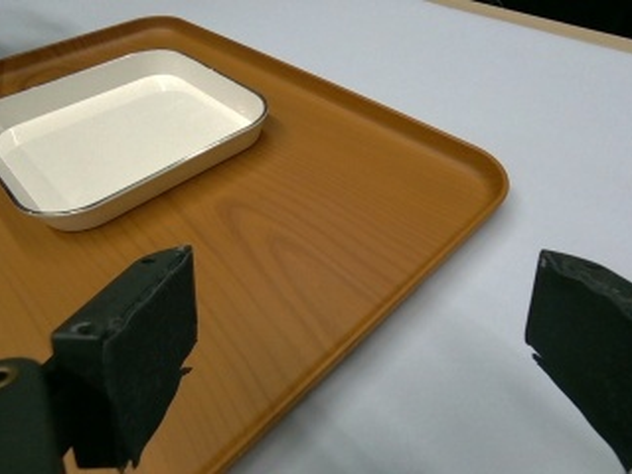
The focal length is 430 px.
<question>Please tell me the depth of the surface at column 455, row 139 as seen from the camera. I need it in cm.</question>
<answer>about 25.2 centimetres</answer>
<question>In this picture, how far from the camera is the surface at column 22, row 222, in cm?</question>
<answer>about 23.1 centimetres</answer>
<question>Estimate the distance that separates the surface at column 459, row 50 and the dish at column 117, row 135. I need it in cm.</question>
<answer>about 28.3 centimetres</answer>
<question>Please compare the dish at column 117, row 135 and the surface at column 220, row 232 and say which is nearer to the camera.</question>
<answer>the surface at column 220, row 232</answer>
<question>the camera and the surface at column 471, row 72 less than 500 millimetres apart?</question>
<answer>yes</answer>
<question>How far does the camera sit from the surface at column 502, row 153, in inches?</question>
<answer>about 10.6 inches</answer>
